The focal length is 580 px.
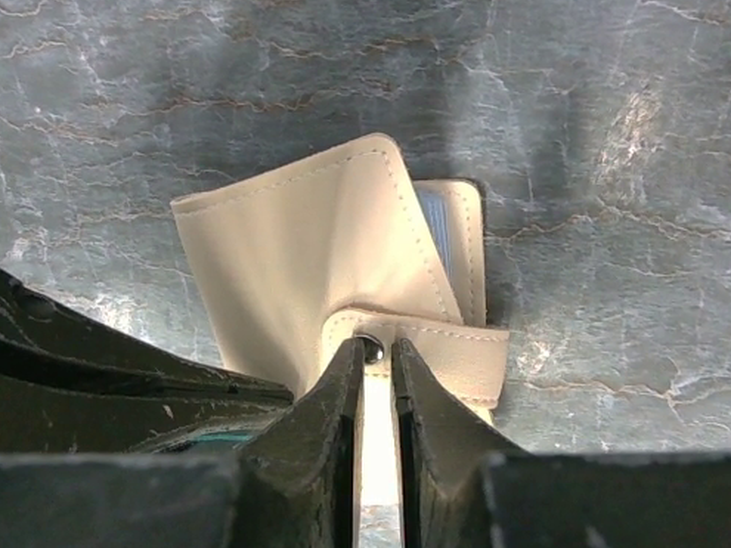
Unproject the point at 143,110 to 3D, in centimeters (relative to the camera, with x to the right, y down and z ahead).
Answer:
(-6.2, -4.6, 16.4)

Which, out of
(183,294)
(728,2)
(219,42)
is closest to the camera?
(728,2)

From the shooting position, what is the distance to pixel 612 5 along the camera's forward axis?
124mm

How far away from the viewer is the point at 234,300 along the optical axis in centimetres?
15.6

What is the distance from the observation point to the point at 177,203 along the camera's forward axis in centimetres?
15.3

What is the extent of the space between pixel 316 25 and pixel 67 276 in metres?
0.120

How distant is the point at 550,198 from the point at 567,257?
1.7cm

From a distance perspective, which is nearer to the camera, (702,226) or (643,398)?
(702,226)

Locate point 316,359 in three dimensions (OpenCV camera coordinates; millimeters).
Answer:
(-13, 23, 157)

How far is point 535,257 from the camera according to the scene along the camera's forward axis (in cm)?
15.0

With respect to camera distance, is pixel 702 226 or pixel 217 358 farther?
pixel 217 358

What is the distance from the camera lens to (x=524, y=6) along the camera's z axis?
129 mm

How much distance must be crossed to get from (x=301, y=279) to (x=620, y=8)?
0.313ft

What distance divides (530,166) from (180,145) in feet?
0.316

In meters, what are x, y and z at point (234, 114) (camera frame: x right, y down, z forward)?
(-0.035, -0.043, 0.157)

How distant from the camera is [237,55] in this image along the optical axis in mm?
151

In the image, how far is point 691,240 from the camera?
138 mm

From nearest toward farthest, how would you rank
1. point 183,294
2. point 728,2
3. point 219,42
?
point 728,2
point 219,42
point 183,294

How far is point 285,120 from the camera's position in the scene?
154mm

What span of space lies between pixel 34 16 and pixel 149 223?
0.063 metres

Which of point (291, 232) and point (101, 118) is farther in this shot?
point (101, 118)

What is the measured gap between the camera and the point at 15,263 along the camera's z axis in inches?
7.86
